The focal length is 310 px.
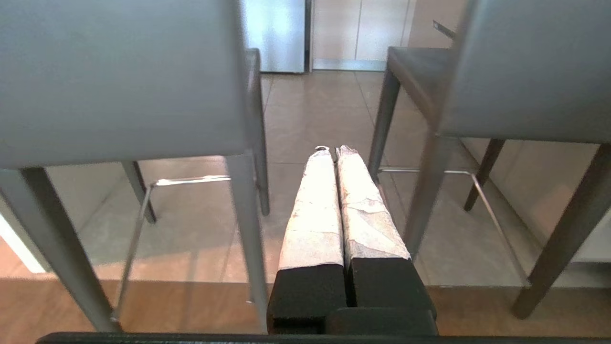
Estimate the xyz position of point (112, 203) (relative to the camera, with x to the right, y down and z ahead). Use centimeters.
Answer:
(-70.1, 9.7, 109.6)

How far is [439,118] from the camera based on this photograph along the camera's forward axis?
1.641 ft

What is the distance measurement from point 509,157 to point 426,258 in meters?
0.481

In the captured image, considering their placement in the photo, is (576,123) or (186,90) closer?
(186,90)

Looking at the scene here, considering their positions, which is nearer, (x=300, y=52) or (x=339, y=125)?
(x=339, y=125)

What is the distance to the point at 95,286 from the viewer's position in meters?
0.597

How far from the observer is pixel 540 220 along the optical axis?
0.923 m

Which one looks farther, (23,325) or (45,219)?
(23,325)

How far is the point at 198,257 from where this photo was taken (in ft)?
3.036

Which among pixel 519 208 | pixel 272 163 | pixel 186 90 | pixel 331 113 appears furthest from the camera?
pixel 331 113

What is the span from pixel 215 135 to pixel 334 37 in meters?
1.960

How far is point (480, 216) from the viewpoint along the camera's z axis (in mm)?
1092

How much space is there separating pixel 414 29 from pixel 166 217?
1.880 metres

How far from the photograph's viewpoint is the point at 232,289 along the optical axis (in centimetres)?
84.6

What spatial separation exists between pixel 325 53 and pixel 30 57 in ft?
6.765

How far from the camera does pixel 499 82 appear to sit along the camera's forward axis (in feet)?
1.500

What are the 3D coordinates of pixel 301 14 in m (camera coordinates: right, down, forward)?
(-0.034, -1.040, 1.952)

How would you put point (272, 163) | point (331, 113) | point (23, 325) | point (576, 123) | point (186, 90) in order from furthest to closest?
point (331, 113) > point (272, 163) > point (23, 325) > point (576, 123) > point (186, 90)

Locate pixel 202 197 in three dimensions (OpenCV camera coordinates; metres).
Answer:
(-0.385, 0.076, 1.130)

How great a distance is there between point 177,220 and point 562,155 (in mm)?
1182

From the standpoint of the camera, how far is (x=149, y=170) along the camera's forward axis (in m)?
1.264

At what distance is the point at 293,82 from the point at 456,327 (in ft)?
5.679

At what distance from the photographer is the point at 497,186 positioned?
3.812 ft
